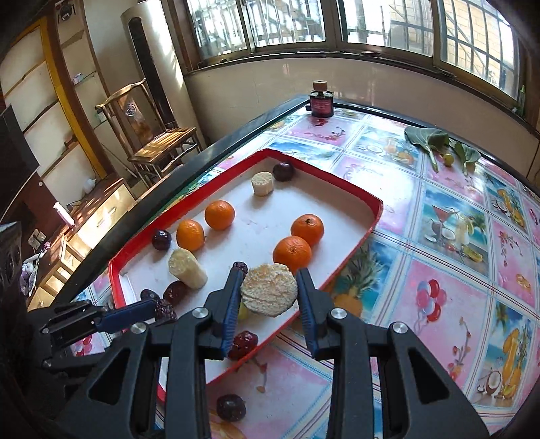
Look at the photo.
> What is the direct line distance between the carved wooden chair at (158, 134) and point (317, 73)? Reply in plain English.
roughly 1.205 m
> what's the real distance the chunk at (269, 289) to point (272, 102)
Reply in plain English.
Approximately 1.461 m.
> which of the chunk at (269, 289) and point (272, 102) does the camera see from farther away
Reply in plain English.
Point (272, 102) sits farther back.
